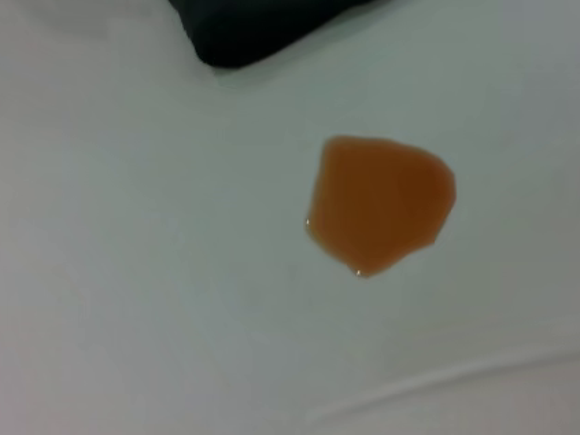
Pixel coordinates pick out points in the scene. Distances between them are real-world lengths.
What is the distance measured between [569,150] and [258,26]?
112mm

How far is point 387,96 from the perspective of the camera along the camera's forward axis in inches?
11.05

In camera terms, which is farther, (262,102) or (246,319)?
(262,102)

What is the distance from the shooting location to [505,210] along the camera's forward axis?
10.25 inches

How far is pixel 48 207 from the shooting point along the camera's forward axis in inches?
10.73

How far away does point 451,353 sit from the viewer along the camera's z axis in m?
0.243

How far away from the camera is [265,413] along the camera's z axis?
241 mm

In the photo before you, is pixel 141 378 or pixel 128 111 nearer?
pixel 141 378

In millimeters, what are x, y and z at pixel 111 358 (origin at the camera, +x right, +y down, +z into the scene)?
(-52, 42, 251)

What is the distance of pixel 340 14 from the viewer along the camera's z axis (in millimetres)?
295

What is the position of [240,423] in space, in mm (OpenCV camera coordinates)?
(-14, 59, 240)

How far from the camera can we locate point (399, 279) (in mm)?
254

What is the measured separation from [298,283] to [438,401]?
0.178 feet

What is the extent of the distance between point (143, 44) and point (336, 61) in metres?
0.069

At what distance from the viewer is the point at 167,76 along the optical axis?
290mm

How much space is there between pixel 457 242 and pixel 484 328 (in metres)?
0.028

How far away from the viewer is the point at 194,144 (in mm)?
278

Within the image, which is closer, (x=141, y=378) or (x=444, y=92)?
(x=141, y=378)

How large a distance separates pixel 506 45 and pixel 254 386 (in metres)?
0.145

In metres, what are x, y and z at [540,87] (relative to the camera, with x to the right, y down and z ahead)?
(0.085, -0.044, 0.278)

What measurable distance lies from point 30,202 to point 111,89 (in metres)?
0.047
